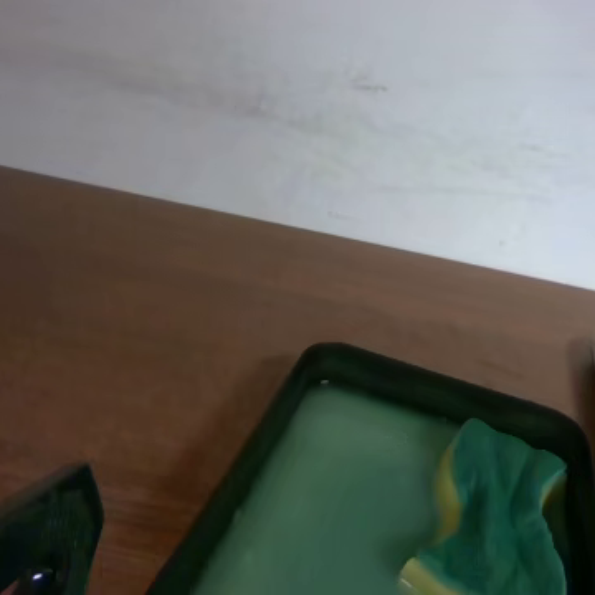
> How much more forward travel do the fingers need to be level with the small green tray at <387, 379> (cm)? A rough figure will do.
23 cm.
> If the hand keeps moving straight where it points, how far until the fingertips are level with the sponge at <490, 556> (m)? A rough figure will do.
It's 0.11 m.
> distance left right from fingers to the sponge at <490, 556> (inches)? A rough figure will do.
For the sponge at <490, 556>: 2 in right.
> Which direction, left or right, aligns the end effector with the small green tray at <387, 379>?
It's right for the small green tray at <387, 379>.
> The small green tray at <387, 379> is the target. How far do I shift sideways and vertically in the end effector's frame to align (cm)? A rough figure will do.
It's 1 cm right and 14 cm down.
